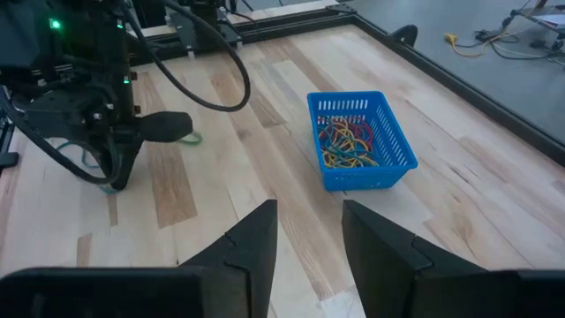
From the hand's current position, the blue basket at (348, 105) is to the right.
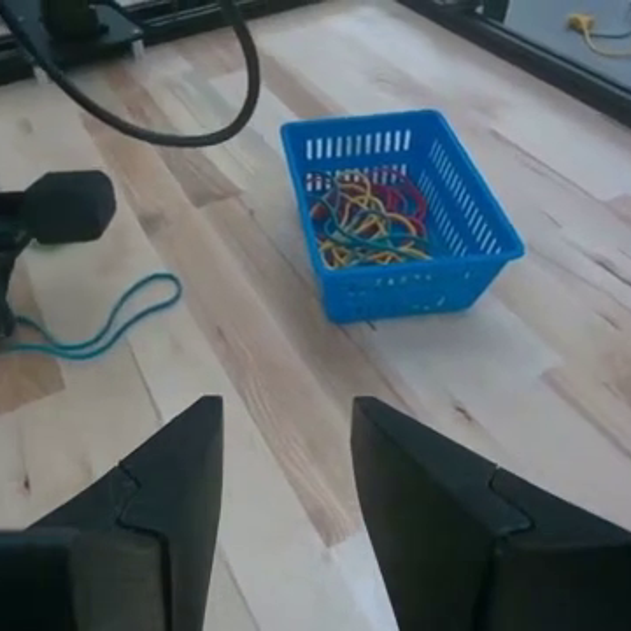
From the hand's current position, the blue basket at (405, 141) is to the right.
